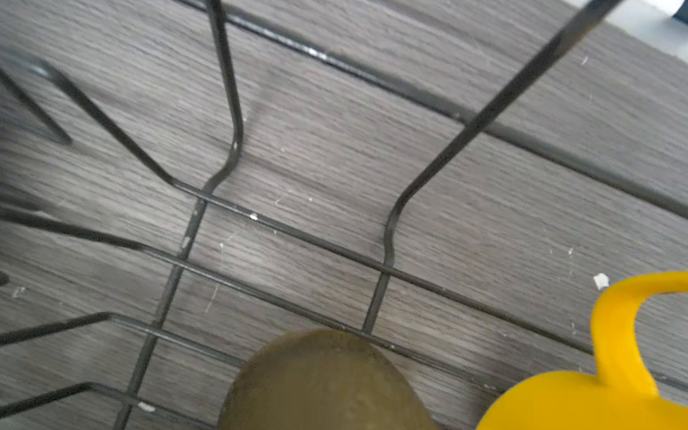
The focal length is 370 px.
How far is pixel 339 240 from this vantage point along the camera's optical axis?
15.9cm

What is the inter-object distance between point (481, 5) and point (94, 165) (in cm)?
18.1

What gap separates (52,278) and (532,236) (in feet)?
0.669

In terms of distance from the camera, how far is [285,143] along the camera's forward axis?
6.35 inches

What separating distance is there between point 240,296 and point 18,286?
0.087 metres

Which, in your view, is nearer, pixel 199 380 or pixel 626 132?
pixel 199 380

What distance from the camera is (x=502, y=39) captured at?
187mm

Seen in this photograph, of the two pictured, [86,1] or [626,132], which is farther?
[626,132]

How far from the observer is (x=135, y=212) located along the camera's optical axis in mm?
147

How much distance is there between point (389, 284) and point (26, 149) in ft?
0.511

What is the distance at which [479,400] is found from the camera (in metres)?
0.160

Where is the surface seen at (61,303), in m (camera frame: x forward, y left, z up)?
(0.138, 0.113, -0.033)

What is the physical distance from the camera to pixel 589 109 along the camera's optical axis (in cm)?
18.9

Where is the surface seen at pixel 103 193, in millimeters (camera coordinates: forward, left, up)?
(146, 97, 8)

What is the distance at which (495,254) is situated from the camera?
0.562 feet

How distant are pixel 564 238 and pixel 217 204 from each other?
0.154m

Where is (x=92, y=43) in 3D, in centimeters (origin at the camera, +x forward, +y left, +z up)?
(15.3, 10.2, 6.4)

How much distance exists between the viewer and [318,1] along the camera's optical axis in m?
0.173

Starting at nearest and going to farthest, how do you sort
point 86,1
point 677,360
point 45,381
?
1. point 45,381
2. point 86,1
3. point 677,360

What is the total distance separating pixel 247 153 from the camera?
0.517ft

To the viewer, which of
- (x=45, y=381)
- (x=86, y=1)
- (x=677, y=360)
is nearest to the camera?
(x=45, y=381)

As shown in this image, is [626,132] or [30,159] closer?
[30,159]

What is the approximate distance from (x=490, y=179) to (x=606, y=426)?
10.1cm
